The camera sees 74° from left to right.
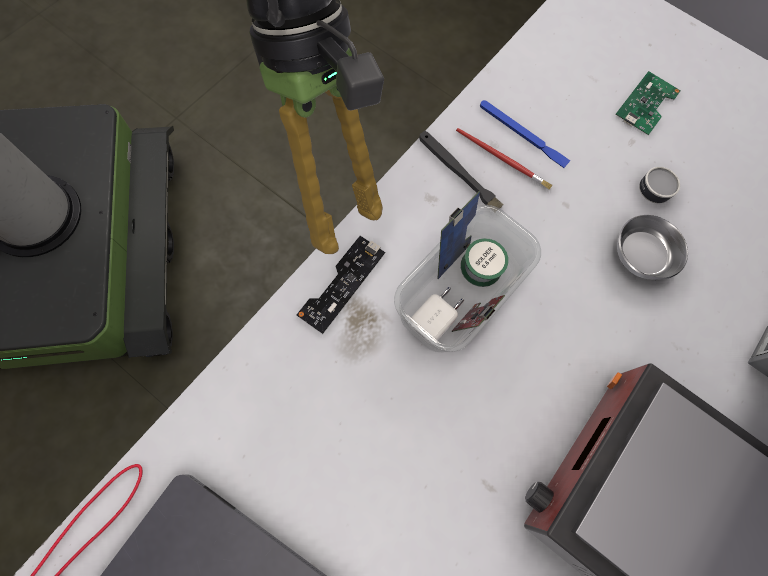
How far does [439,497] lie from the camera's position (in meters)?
0.507

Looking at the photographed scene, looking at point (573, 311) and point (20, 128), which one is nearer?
point (573, 311)

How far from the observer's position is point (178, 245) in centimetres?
137.9

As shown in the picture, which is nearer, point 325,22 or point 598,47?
point 325,22

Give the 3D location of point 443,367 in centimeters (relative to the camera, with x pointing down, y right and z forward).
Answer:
(8.5, 6.4, 55.0)

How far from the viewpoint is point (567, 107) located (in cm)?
67.3

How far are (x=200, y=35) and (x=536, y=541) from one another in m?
1.689

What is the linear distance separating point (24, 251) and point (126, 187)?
0.863 ft

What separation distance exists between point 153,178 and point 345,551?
42.54 inches

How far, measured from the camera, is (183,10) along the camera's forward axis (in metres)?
1.644

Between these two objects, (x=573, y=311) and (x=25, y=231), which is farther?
(x=25, y=231)

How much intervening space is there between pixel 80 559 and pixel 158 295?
0.779 meters

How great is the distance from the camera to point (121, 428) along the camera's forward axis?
1218 millimetres

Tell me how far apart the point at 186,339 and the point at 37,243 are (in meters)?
0.386

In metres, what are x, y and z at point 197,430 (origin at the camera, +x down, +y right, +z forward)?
(0.143, -0.187, 0.515)

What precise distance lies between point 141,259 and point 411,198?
84.0 cm

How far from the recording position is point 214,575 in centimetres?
45.7

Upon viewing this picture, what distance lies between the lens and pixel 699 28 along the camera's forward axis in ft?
2.401

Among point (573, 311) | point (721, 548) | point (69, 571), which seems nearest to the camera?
point (721, 548)

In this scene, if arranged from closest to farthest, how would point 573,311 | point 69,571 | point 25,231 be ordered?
1. point 69,571
2. point 573,311
3. point 25,231

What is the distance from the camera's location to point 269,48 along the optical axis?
342mm

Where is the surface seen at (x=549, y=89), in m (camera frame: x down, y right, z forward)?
(-0.263, 0.219, 0.681)

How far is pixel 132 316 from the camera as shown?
1.158 metres
